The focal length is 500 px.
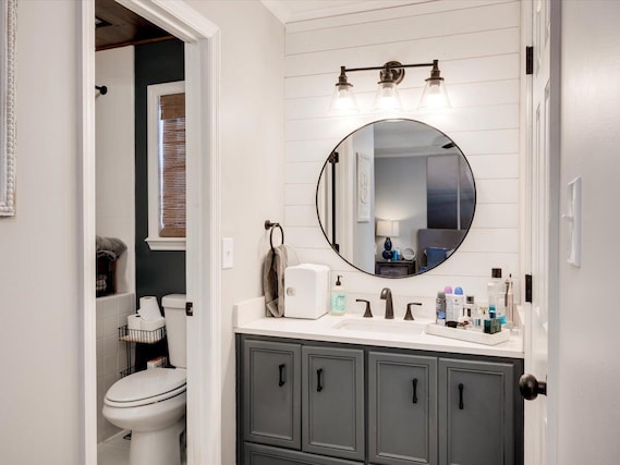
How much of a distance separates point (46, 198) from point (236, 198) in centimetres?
114

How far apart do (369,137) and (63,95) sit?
5.77ft

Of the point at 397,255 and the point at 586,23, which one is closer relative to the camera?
the point at 586,23

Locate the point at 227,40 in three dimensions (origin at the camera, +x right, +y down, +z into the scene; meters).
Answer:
(-0.38, -0.88, 2.29)

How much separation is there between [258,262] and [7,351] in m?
1.52

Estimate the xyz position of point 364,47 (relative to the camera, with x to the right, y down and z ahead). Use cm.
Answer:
(31, -104, 280)

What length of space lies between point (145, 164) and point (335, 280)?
1407 millimetres

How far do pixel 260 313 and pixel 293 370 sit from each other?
0.42m

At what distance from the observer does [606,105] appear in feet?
1.51

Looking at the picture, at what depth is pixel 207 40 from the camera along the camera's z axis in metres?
2.13

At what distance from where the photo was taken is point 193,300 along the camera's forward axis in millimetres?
2177

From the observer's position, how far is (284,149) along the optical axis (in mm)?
2967

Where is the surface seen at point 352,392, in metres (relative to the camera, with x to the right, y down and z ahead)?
(0.19, 0.72, 2.23)

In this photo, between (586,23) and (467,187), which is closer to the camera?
(586,23)

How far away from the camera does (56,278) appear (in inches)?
52.8

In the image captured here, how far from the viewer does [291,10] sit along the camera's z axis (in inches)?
113

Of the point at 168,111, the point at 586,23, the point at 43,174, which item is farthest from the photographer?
the point at 168,111

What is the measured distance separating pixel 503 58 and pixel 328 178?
1.10 meters

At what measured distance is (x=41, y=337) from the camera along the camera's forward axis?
130 centimetres

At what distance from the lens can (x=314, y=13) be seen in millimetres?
2856

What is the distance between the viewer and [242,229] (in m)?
2.46

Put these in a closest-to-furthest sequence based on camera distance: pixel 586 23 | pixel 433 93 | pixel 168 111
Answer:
pixel 586 23 < pixel 433 93 < pixel 168 111

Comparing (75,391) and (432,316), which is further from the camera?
(432,316)
